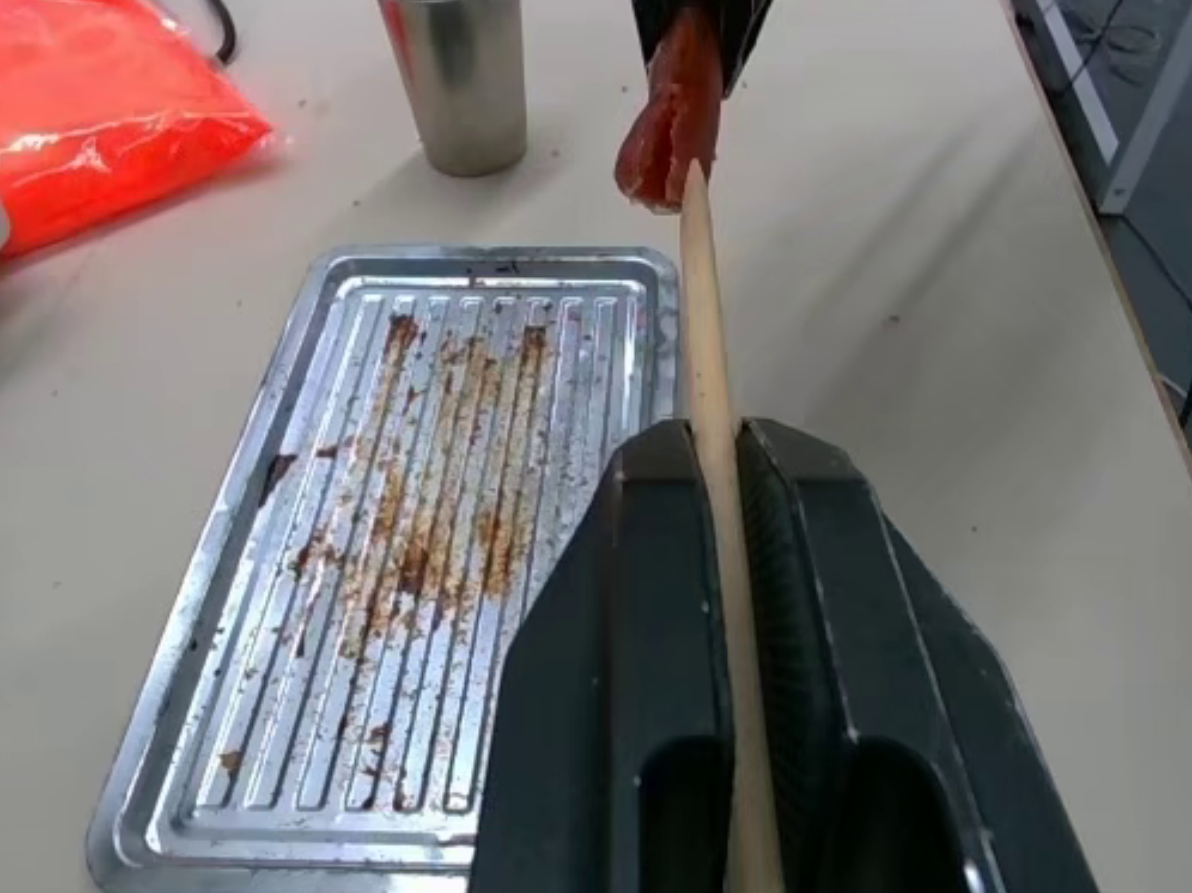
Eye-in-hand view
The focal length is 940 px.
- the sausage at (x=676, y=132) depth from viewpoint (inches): 6
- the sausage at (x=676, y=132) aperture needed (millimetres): 13
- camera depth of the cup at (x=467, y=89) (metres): 0.37
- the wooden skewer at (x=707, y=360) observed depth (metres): 0.10
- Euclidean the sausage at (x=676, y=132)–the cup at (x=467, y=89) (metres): 0.23
